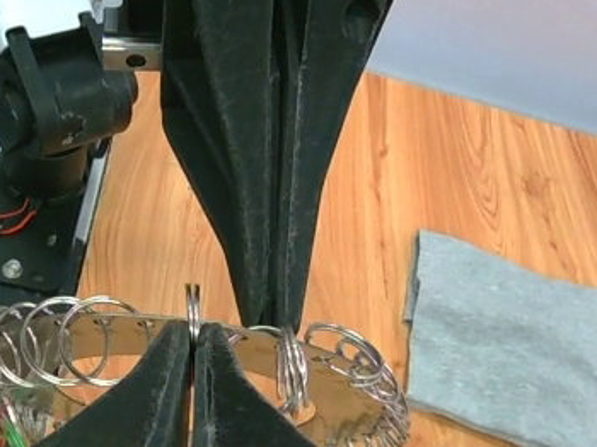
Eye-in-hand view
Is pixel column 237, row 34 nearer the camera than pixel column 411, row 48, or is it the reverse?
pixel column 237, row 34

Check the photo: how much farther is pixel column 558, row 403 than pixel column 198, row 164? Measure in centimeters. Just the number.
34.7

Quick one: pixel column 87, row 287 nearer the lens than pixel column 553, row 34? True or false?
True.

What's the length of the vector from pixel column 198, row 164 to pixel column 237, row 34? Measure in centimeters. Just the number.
5.5

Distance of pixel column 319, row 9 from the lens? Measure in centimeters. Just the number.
14.3

